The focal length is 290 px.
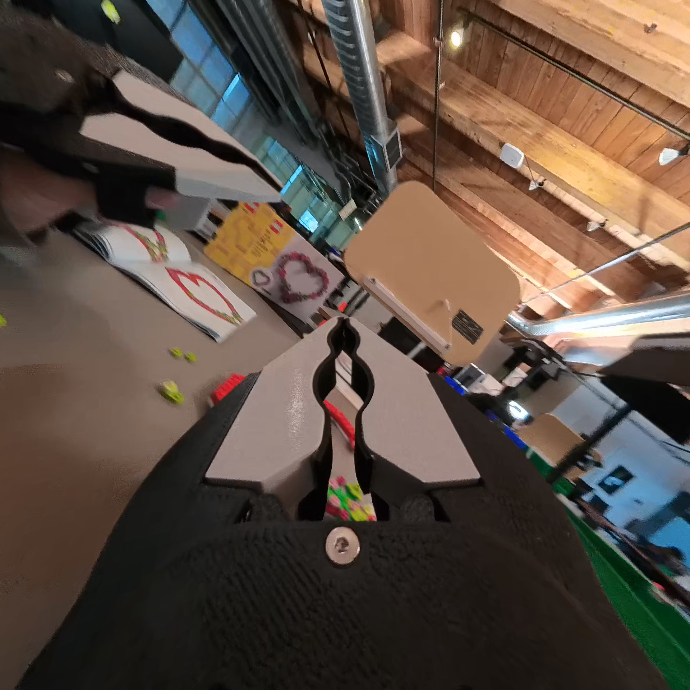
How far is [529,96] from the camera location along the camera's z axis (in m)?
2.90

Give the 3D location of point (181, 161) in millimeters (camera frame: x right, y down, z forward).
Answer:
(-91, -102, 161)

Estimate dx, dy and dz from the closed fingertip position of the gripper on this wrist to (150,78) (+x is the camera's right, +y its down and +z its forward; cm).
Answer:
(-11.6, -14.5, 1.9)

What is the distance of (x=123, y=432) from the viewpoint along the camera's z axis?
0.521 feet

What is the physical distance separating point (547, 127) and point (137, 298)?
4.13 metres

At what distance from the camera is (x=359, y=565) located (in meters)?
0.05

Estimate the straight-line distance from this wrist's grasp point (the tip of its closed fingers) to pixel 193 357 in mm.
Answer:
166

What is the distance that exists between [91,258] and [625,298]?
5271mm

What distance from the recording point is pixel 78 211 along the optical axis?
0.20 meters

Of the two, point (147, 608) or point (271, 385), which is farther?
point (271, 385)

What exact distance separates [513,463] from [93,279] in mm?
321

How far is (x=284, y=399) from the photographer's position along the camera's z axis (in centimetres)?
8.6

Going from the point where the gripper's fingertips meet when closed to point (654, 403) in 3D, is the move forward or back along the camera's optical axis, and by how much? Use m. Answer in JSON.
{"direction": "forward", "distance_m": 0.384}

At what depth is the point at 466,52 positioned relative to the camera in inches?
118.20

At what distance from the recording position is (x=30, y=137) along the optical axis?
0.13 metres

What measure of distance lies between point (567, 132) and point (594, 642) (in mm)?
4216

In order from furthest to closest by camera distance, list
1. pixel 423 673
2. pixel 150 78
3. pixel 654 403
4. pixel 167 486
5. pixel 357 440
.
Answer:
pixel 654 403 → pixel 150 78 → pixel 357 440 → pixel 167 486 → pixel 423 673

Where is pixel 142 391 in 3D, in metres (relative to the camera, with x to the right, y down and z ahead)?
(-0.132, 0.030, 0.189)

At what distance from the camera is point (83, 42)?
159 millimetres

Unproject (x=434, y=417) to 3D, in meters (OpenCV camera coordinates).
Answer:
(0.025, 0.020, 0.080)

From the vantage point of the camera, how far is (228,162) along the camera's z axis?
0.19m

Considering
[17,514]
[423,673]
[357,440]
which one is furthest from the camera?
[17,514]

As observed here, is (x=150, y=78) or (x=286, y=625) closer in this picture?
(x=286, y=625)

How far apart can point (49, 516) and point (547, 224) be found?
518.2 cm

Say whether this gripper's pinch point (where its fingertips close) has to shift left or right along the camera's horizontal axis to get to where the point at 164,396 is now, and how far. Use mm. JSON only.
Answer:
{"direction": "left", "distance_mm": 124}

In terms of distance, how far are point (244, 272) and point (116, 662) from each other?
0.58 m

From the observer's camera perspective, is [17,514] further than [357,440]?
Yes
